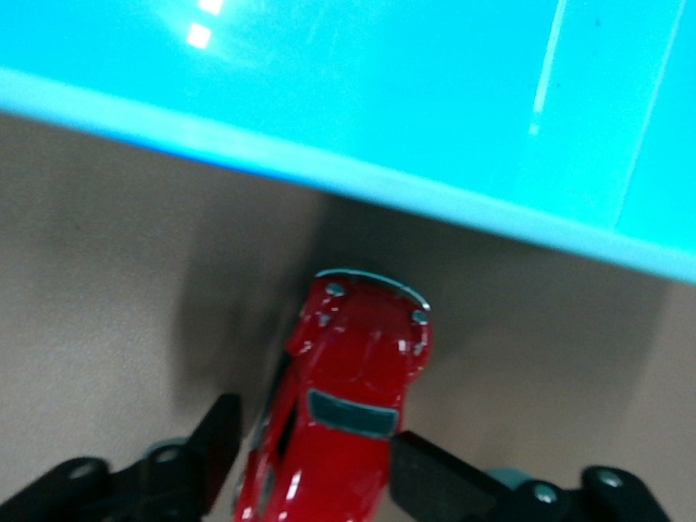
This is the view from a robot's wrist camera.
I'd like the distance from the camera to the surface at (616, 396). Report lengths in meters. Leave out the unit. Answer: 0.186
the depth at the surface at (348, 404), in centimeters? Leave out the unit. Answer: 12.5
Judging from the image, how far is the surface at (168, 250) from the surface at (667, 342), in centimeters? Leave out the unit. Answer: 21.3
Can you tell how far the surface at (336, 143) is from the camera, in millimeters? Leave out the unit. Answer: 147
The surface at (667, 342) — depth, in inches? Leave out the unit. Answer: 7.4
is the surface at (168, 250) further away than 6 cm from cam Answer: yes
